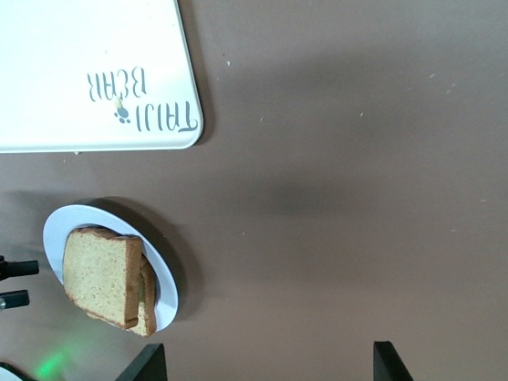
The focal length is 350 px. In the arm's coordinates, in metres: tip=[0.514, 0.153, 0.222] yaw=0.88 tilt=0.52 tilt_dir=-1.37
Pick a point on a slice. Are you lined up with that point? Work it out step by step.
Slice: pixel (102, 261)
Where the gripper would land: (356, 175)
Error right in the image ≈ -0.311 m
Error up in the image ≈ -0.135 m
Image right, in the arm's axes = (cos(yaw), sin(yaw)) = (cos(0.88), sin(0.88)) = (0.637, 0.771)
Image up, in the arm's axes = (-sin(yaw), cos(yaw)) = (-0.771, 0.637)
Move = error right × image right + error up × image up = -0.311 × (0.637, 0.771) + (-0.135) × (-0.771, 0.637) = (-0.094, -0.326) m
Goal = tip + move = (0.514, 0.153) + (-0.094, -0.326) = (0.420, -0.173) m
Length of the move = √((-0.094)² + (-0.326)²) = 0.339 m
Lined up (within 0.02 m)? 0.339 ≥ 0.02, so no
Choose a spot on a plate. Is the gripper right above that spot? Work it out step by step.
Plate: pixel (67, 218)
Where the gripper would land: (356, 175)
Error right in the image ≈ -0.375 m
Error up in the image ≈ -0.093 m
Image right, in the arm's axes = (cos(yaw), sin(yaw)) = (cos(0.88), sin(0.88)) = (0.637, 0.771)
Image up, in the arm's axes = (-sin(yaw), cos(yaw)) = (-0.771, 0.637)
Move = error right × image right + error up × image up = -0.375 × (0.637, 0.771) + (-0.093) × (-0.771, 0.637) = (-0.167, -0.348) m
Goal = tip + move = (0.514, 0.153) + (-0.167, -0.348) = (0.347, -0.195) m
Length of the move = √((-0.167)² + (-0.348)²) = 0.386 m
Lined up (within 0.02 m)? 0.386 ≥ 0.02, so no
